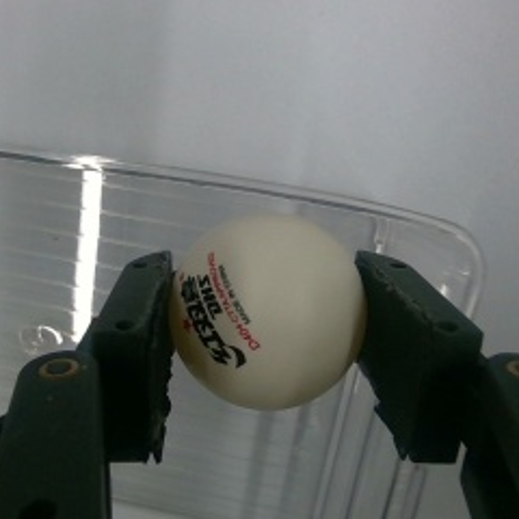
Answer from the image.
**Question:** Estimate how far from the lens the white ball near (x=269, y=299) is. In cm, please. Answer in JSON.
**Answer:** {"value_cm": 7.5}

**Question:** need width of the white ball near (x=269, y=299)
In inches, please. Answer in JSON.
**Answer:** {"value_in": 1.4}

